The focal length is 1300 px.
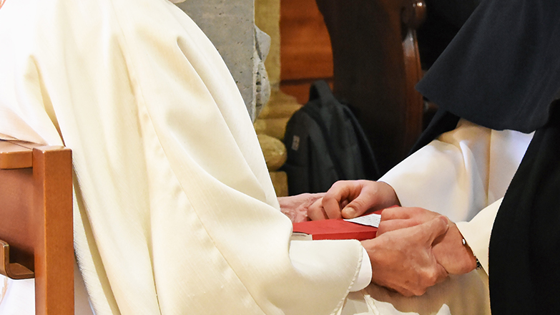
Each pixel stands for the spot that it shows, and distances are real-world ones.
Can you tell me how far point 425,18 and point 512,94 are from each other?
128 cm

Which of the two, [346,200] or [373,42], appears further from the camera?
[373,42]

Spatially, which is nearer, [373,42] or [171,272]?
[171,272]

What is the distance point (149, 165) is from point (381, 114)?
2414mm

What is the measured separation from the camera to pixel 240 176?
206cm

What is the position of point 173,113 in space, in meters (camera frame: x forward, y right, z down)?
(1.99, -0.16, -0.07)

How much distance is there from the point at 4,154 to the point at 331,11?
2894 mm

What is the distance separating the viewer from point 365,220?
2710 mm

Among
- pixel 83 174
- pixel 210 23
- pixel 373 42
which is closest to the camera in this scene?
pixel 83 174

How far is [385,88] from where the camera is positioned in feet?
14.0

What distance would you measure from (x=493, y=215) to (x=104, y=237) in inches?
31.7

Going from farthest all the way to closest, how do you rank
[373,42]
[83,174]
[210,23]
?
[373,42] > [210,23] > [83,174]

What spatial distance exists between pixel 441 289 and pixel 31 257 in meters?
0.79

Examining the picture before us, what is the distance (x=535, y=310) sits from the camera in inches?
93.5

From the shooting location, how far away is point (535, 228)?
2.38 metres

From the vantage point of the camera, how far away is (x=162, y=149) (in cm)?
198

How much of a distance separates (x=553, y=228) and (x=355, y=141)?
1.90 meters

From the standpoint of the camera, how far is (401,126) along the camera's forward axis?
4159 mm

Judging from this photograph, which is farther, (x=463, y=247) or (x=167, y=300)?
(x=463, y=247)

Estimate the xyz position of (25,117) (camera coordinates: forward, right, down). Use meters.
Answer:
(2.00, -0.38, -0.06)

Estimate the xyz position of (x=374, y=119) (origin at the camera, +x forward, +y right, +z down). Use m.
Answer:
(4.39, 0.32, -0.13)

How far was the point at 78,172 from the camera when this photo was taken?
198 cm

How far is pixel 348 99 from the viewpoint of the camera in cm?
462
